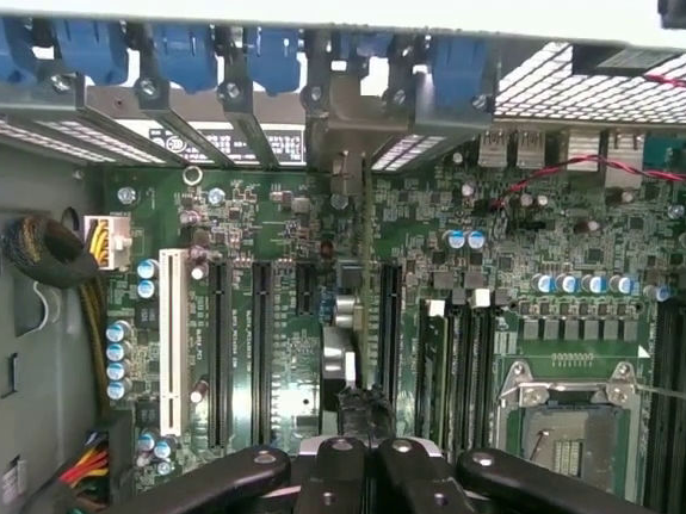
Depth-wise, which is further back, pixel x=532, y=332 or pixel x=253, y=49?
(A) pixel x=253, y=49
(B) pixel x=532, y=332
(B) pixel x=532, y=332

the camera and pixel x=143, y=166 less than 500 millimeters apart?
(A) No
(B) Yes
(B) Yes

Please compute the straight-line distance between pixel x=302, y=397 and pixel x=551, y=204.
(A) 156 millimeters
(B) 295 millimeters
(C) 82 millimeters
(A) 156 millimeters

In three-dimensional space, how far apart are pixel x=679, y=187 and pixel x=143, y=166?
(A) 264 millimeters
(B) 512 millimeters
(A) 264 millimeters

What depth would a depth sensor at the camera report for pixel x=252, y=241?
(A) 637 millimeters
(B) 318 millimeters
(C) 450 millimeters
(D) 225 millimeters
(D) 225 millimeters

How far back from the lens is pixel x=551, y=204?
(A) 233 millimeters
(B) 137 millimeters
(A) 233 millimeters

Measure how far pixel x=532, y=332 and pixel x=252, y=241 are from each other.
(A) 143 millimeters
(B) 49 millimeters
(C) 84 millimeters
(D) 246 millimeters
(A) 143 millimeters

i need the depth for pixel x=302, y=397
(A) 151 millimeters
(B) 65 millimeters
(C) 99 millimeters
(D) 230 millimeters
(D) 230 millimeters

